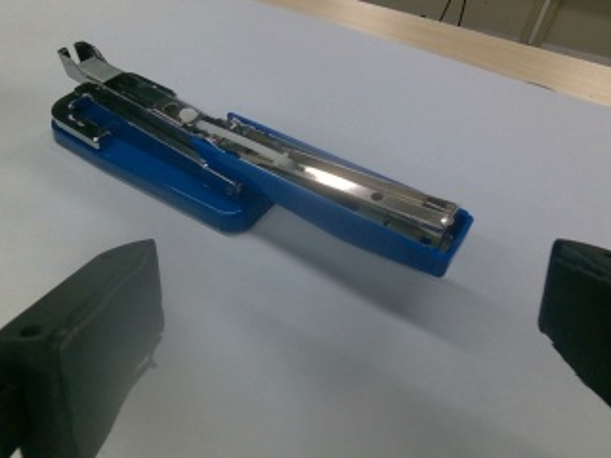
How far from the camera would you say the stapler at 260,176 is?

16.3 cm

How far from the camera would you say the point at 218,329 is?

15.2 cm

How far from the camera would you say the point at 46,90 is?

25.5 cm

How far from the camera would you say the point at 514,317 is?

15.4 cm

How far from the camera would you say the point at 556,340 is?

8.8 cm

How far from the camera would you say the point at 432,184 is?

20.1 cm

